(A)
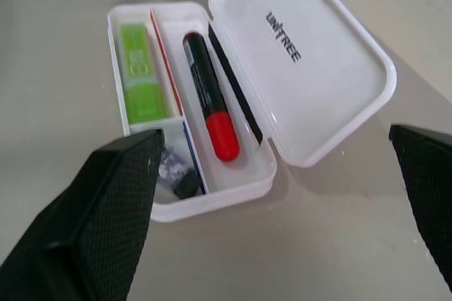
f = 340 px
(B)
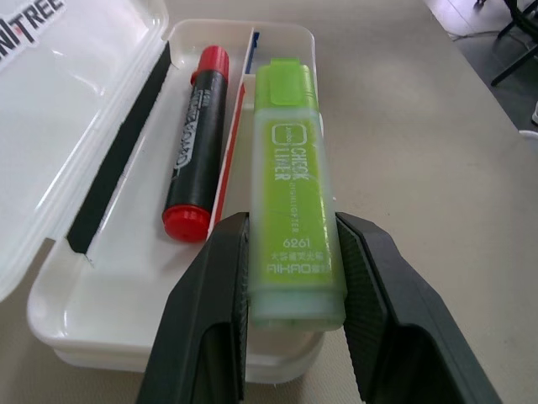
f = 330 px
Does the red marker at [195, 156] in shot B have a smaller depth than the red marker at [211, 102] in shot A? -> yes
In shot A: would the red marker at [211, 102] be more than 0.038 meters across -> no
